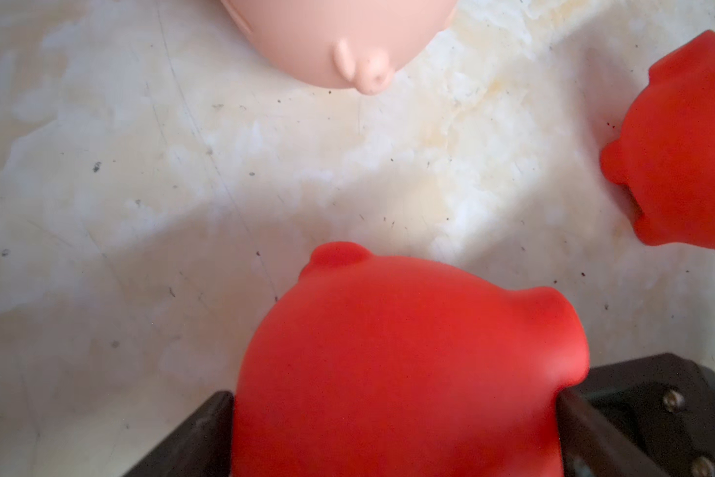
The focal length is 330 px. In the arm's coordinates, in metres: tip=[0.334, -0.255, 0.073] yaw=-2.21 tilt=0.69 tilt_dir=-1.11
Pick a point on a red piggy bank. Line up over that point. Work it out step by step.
Red piggy bank: at (408, 369)
Going straight down, the gripper lands at: (391, 409)
Offset right in the image: about -0.003 m
Offset up in the image: about 0.015 m
Image right, in the arm's axes = (cos(yaw), sin(yaw)) = (cos(-2.21), sin(-2.21)) = (-0.597, -0.803)
Image up, in the arm's axes = (-sin(yaw), cos(yaw)) = (0.803, -0.597)
Move = offset right * image right + offset up * image up = -0.003 * (-0.597, -0.803) + 0.015 * (0.803, -0.597) = (0.014, -0.007) m
Goal = tip + move = (0.334, -0.255) + (0.014, -0.007) = (0.348, -0.262) m
Length of the move = sqrt(0.014^2 + (-0.007)^2) = 0.016 m
Lined up to begin with (within 0.02 m)? 0.016 < 0.02, so yes
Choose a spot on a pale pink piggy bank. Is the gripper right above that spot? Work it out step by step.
Pale pink piggy bank: at (339, 2)
Going straight down, the gripper lands at: (391, 409)
Offset right in the image: about -0.017 m
Offset up in the image: about 0.112 m
Image right, in the arm's axes = (cos(yaw), sin(yaw)) = (cos(-2.21), sin(-2.21)) = (-0.597, -0.803)
Image up, in the arm's axes = (-sin(yaw), cos(yaw)) = (0.803, -0.597)
Move = offset right * image right + offset up * image up = -0.017 * (-0.597, -0.803) + 0.112 * (0.803, -0.597) = (0.100, -0.053) m
Goal = tip + move = (0.334, -0.255) + (0.100, -0.053) = (0.434, -0.308) m
Length of the move = sqrt(0.100^2 + (-0.053)^2) = 0.113 m
Lined up (within 0.02 m)? 0.113 >= 0.02, so no
